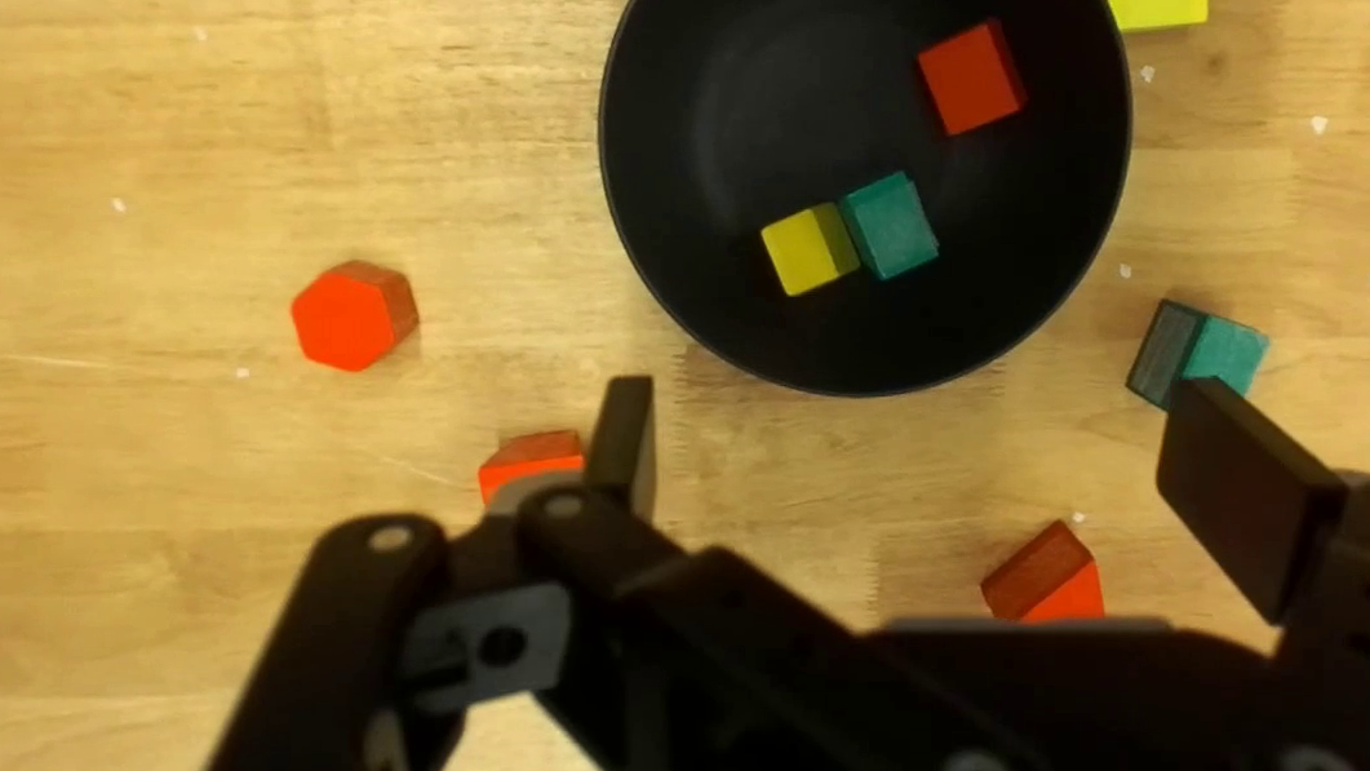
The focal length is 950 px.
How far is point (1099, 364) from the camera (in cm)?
39.0
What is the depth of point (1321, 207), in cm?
37.9
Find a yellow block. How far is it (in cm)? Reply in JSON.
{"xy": [807, 251], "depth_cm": 36.4}
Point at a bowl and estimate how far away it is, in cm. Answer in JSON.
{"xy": [770, 32], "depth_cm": 35.3}
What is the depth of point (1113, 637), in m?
0.095
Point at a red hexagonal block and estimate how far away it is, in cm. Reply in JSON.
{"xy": [350, 317], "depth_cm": 35.0}
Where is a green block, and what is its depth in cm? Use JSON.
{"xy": [891, 225], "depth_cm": 34.2}
